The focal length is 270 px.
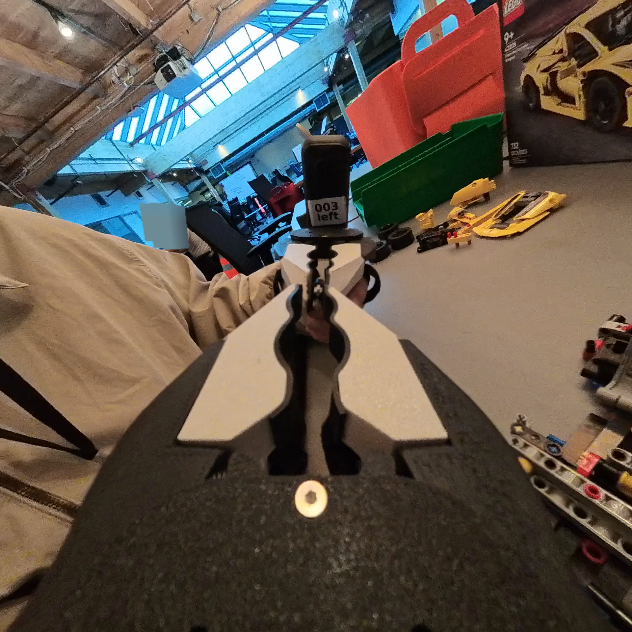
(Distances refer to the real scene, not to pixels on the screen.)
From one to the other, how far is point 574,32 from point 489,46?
1.212 feet

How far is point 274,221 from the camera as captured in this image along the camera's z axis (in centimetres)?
162.0

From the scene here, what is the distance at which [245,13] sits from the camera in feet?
12.28

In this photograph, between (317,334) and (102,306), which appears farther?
(102,306)

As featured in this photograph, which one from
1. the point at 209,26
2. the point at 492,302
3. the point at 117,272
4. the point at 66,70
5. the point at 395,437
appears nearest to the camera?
the point at 395,437

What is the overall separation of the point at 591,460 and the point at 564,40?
534 millimetres

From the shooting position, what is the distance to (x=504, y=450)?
6.1 centimetres

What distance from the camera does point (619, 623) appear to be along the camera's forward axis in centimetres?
9.9

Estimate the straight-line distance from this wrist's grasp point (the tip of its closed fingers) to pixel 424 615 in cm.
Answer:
12.9

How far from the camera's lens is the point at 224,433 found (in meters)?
0.07

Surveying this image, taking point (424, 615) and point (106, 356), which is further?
point (106, 356)

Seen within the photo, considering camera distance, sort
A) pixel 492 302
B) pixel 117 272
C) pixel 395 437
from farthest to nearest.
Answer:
1. pixel 117 272
2. pixel 492 302
3. pixel 395 437

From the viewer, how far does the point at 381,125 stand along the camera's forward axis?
761 mm

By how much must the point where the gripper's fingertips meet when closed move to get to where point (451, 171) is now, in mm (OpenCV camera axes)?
(268, -271, 372)

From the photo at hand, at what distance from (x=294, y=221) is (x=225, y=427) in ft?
4.25

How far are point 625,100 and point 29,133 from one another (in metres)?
6.23

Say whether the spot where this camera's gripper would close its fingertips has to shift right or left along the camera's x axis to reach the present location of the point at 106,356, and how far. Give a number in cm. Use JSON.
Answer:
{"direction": "left", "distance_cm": 21.9}

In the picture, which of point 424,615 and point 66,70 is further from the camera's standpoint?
point 66,70

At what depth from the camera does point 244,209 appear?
4.95 meters

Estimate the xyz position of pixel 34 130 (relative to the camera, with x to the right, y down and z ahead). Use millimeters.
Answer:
(-4091, -2693, 3857)

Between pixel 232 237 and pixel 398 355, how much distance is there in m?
1.48

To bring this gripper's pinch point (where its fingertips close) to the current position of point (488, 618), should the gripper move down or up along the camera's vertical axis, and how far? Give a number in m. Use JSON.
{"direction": "down", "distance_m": 0.057}

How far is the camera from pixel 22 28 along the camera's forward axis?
2.82 meters

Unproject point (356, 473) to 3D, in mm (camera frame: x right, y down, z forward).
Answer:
(31, 122, 205)

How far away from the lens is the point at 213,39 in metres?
3.85

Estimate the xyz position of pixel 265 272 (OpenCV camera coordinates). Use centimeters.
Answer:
(-7.2, -6.1, 37.4)

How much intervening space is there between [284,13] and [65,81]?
12.696 feet
